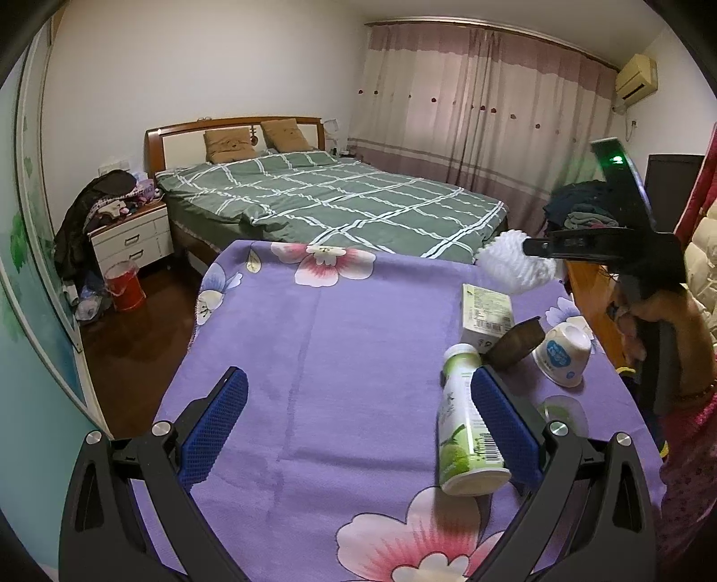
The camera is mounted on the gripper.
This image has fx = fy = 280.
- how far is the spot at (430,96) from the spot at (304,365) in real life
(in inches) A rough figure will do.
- ~128 inches.
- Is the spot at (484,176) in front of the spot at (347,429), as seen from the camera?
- No.
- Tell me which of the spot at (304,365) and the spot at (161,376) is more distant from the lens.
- The spot at (161,376).
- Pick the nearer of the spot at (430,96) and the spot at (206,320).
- The spot at (206,320).
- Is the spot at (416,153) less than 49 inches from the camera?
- No.
